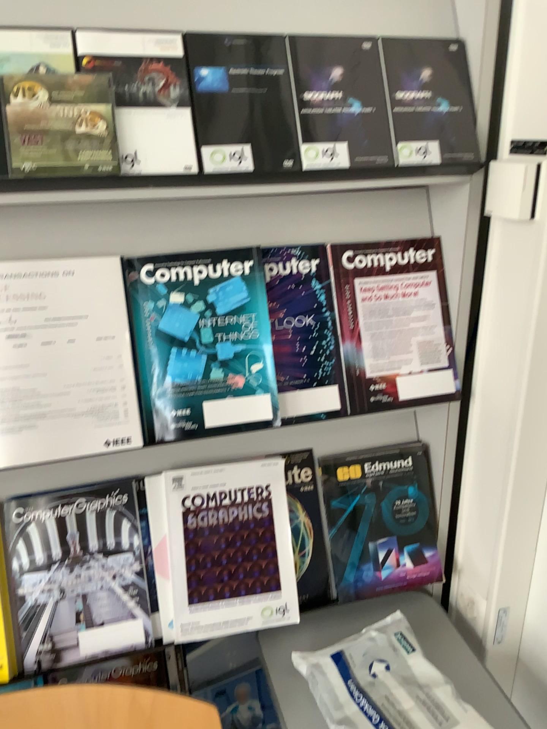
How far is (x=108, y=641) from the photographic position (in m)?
0.99

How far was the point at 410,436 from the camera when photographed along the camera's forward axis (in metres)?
1.16

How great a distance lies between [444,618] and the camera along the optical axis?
113cm

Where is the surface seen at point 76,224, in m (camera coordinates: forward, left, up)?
(0.88, 0.28, 0.19)

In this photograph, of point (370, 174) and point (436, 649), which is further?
point (436, 649)

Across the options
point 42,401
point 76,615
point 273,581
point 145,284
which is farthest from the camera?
point 273,581

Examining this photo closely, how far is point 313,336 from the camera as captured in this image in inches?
37.5

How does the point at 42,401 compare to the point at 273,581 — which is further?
the point at 273,581

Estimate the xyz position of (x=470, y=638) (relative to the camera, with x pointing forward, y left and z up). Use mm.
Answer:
(1109, -362, -515)

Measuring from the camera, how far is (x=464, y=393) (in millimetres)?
1078

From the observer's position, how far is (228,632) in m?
1.03

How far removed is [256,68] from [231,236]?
0.24 metres

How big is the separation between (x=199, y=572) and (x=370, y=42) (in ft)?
2.83

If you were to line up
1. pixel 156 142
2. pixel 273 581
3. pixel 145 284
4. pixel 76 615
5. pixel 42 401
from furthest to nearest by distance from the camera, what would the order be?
pixel 273 581
pixel 76 615
pixel 145 284
pixel 42 401
pixel 156 142

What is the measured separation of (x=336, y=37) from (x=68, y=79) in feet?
1.23

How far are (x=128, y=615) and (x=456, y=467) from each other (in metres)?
0.66

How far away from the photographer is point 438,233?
3.32 feet

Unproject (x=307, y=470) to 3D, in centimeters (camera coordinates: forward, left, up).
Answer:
(111, -6, -21)

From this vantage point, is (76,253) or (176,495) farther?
(176,495)

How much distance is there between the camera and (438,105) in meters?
0.88

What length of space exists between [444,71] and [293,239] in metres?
0.32

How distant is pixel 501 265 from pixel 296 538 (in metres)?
0.58

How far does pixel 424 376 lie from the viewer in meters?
1.00
